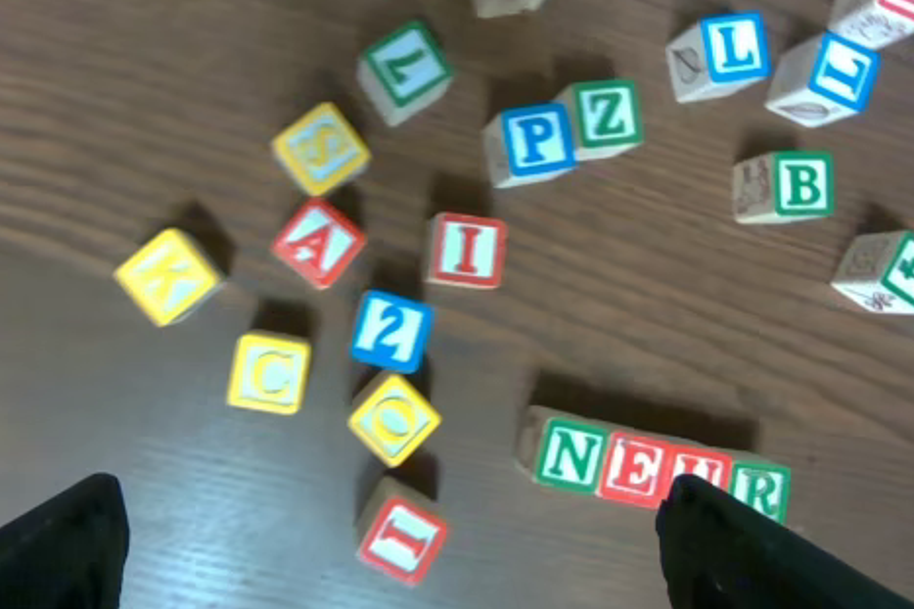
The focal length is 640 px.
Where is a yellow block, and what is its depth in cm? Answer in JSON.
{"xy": [169, 277], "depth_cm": 26.1}
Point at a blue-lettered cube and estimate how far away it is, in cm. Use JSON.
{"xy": [529, 140], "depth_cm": 27.9}
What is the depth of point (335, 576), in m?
0.298
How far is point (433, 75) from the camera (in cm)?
27.4
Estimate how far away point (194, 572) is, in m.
0.291
